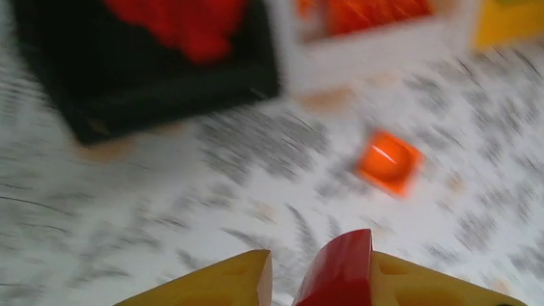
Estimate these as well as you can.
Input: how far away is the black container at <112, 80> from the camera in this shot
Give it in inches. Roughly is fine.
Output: 10
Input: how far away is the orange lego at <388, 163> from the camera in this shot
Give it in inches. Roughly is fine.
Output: 10
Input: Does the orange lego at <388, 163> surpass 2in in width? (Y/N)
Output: N
